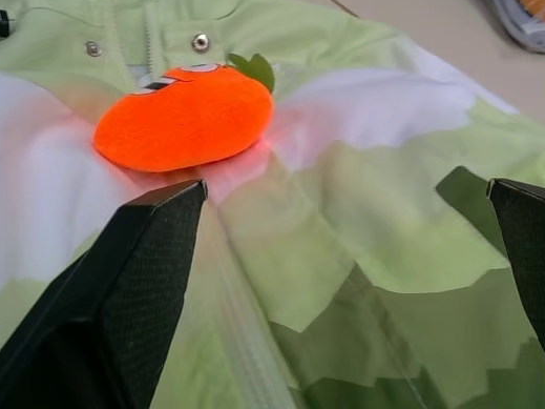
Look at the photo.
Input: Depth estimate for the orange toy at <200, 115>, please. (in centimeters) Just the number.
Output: 17.7
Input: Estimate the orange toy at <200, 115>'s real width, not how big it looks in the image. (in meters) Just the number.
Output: 0.076
